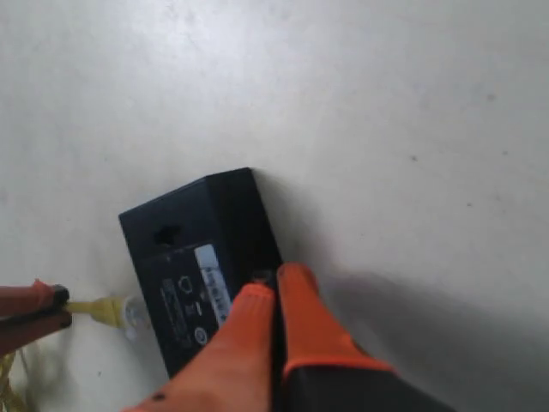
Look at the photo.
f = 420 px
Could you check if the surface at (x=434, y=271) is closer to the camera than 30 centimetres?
yes
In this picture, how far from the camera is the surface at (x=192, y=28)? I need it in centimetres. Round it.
Roughly 15 centimetres from the viewpoint.
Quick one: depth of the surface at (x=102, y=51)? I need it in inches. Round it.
Somewhere near 7 inches.
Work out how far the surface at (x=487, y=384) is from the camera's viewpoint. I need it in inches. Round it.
4 inches or so.
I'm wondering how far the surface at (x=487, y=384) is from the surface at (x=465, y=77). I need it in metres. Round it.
Looks like 0.08 metres.
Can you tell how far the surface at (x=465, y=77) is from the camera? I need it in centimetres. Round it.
It's about 10 centimetres away.
